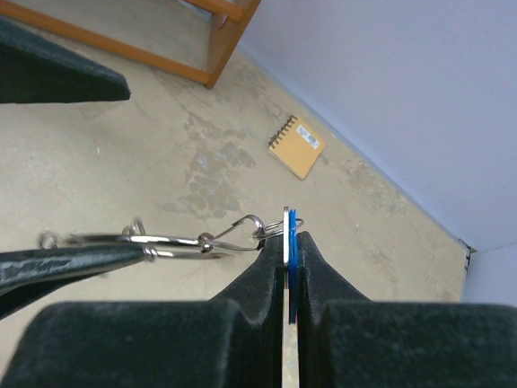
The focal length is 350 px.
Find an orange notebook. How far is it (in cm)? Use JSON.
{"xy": [296, 145], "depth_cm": 62.7}
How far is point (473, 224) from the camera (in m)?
0.773
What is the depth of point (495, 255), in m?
0.785
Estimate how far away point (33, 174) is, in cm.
40.8
